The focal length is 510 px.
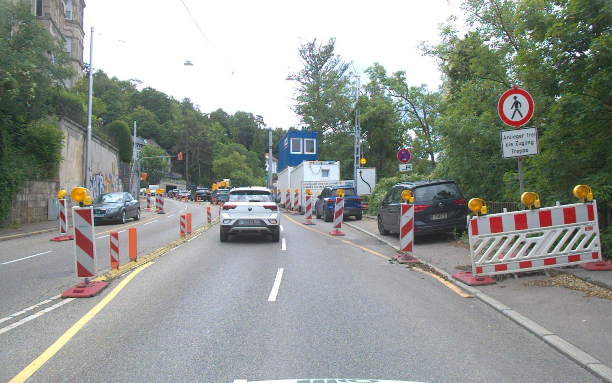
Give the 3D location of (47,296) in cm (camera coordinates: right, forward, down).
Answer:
(-391, 764, 152)

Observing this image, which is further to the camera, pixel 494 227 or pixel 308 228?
pixel 308 228

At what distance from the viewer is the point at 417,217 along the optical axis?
37.9ft

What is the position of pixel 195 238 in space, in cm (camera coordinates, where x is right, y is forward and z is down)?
(-361, 1605, 148)

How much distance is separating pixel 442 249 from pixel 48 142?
18412mm

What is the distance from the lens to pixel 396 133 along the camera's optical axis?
3997 cm

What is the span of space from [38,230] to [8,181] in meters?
2.34

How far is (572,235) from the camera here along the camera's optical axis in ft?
32.5

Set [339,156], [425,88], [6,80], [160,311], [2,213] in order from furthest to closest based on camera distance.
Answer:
1. [339,156]
2. [425,88]
3. [2,213]
4. [6,80]
5. [160,311]

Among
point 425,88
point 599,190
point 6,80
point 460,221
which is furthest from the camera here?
point 425,88

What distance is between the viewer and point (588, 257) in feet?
27.5

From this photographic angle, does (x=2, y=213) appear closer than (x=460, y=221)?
No

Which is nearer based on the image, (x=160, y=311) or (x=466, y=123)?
(x=160, y=311)

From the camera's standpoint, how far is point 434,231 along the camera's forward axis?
1386cm

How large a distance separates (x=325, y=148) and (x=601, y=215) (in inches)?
1551

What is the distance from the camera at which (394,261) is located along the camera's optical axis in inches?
443

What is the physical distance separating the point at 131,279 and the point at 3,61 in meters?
14.1

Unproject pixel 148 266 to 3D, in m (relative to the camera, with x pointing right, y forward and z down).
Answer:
(-3.31, 10.48, 1.50)

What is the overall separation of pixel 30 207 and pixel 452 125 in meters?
17.6

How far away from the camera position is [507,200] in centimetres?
1367

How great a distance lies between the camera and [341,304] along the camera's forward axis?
7.05 metres

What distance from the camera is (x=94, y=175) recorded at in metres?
30.6

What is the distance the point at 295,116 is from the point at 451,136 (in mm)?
38973
